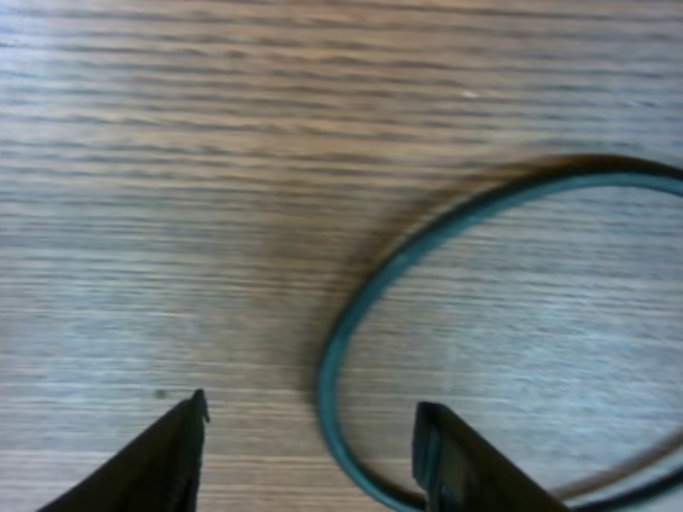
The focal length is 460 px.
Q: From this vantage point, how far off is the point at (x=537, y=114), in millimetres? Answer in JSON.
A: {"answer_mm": 100}
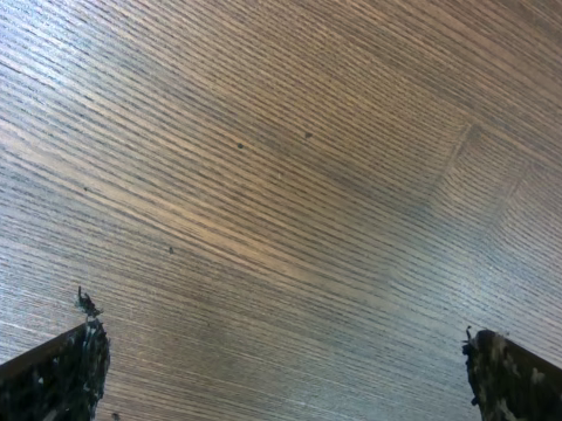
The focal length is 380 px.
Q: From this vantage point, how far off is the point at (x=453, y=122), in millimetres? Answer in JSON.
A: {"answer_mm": 162}
